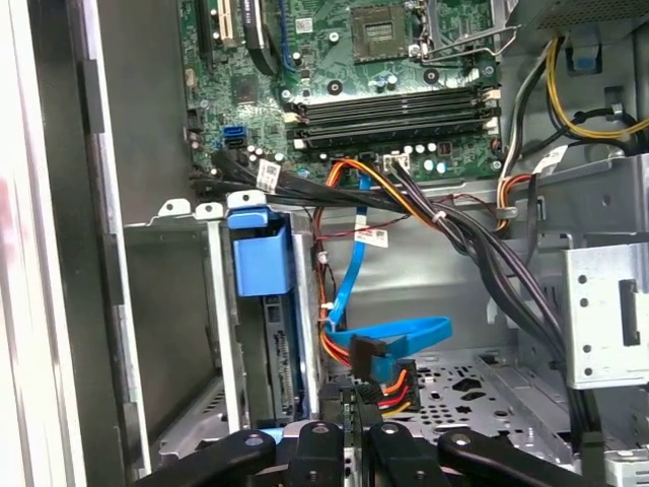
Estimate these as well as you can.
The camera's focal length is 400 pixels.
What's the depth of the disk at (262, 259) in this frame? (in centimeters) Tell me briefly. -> From the viewpoint of this photo, the disk at (262, 259) is 18.5 cm away.
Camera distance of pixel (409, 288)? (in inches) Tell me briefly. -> The depth of pixel (409, 288) is 13.3 in.
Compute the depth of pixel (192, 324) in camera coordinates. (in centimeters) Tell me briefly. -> The distance from the camera to pixel (192, 324) is 30.2 cm.
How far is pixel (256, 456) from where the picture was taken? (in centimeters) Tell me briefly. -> Along the camera's viewing axis, pixel (256, 456) is 10.2 cm out.
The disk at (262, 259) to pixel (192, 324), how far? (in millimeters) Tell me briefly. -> Measured point to point, the disk at (262, 259) and pixel (192, 324) are 146 mm apart.
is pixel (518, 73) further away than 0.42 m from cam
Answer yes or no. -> No
